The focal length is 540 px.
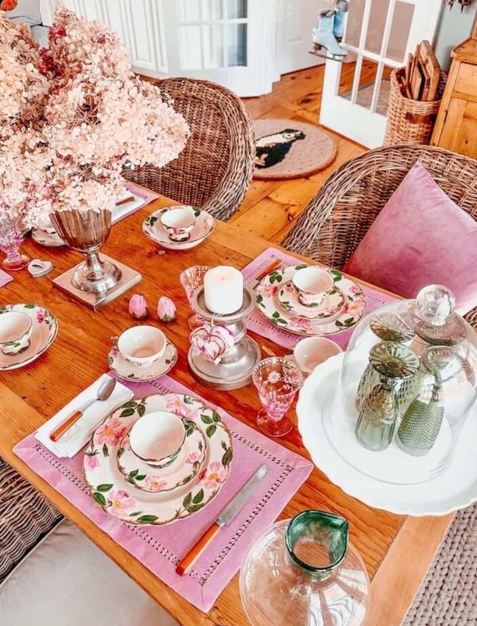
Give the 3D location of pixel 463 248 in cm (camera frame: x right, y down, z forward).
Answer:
(53, -15, 127)

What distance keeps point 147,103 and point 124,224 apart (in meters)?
0.58

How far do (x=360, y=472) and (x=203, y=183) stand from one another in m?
1.34

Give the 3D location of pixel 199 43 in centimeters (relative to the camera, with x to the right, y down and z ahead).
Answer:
(-27, -190, 379)

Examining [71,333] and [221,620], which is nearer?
[221,620]

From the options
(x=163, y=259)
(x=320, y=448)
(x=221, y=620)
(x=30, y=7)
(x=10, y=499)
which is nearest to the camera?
(x=221, y=620)

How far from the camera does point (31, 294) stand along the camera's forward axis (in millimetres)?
1227

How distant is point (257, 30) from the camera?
3.67 meters

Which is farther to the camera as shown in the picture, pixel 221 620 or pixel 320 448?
pixel 320 448

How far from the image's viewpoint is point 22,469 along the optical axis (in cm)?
88

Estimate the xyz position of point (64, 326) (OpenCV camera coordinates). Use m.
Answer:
(-0.37, 0.03, 1.14)

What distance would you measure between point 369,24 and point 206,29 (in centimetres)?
120

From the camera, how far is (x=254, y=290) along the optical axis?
1196mm

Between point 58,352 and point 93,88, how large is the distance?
52 cm

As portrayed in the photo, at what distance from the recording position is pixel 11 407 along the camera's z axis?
979mm

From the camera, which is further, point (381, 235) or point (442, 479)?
point (381, 235)

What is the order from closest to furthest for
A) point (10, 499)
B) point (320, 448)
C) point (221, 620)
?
point (221, 620) → point (320, 448) → point (10, 499)

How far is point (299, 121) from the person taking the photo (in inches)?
147

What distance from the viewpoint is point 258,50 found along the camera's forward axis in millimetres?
3778

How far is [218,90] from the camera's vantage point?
180cm

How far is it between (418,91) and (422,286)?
1.80m

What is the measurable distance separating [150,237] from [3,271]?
0.36m

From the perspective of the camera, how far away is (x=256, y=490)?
84cm
